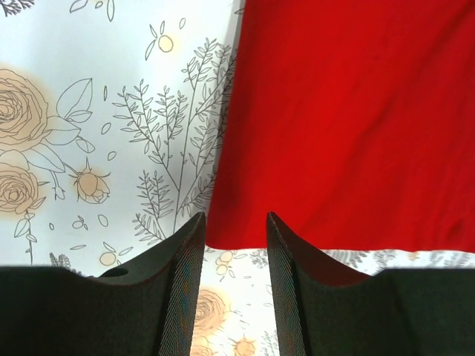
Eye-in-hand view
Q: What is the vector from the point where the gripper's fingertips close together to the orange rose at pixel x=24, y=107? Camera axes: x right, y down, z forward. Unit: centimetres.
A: [-10.8, -5.7, -0.2]
